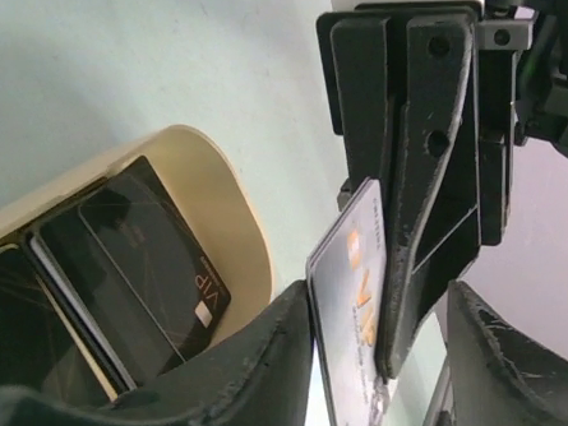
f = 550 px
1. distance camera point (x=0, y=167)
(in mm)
It's about 223 millimeters away.
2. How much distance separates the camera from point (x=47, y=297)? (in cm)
That's 19.6 centimeters.
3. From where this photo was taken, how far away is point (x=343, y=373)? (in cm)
Depth: 15.2 centimeters.
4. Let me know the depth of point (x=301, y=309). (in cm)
I'd estimate 12.6 centimeters.
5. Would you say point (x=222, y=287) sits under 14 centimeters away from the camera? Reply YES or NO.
NO
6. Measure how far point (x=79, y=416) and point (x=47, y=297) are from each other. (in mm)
Around 164 millimeters, point to point.
